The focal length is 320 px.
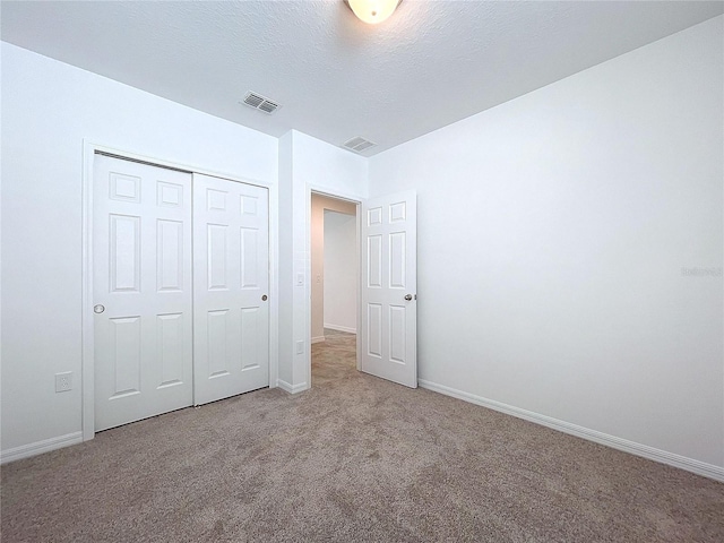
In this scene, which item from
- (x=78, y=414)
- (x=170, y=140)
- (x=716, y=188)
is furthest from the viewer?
(x=170, y=140)

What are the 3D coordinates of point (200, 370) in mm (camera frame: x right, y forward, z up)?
(-1427, 2803, -876)

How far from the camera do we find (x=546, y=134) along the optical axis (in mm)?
2459

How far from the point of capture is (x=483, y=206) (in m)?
2.85

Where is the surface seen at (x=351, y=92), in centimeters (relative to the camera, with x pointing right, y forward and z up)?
(-9, 252, 143)

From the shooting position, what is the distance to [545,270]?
8.08 feet

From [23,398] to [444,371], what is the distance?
3157 millimetres

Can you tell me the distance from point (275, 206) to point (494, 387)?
2.71m

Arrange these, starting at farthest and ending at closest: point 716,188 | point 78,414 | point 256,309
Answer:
point 256,309
point 78,414
point 716,188

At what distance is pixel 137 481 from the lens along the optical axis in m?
1.77

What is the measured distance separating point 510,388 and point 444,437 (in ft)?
2.58

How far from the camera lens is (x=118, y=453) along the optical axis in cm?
204

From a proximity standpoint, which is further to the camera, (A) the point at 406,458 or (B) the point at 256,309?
(B) the point at 256,309

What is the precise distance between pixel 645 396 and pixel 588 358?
0.35 m

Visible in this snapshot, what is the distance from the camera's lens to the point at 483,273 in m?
2.84

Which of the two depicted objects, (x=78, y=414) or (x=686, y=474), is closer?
(x=686, y=474)

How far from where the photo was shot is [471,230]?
293 centimetres

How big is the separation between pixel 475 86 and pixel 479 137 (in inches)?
20.0

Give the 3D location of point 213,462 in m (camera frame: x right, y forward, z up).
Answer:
(-0.91, 1.95, -1.17)

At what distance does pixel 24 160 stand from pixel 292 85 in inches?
71.7

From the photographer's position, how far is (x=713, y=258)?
5.98ft

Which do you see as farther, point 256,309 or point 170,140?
point 256,309

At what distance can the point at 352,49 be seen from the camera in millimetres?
2047
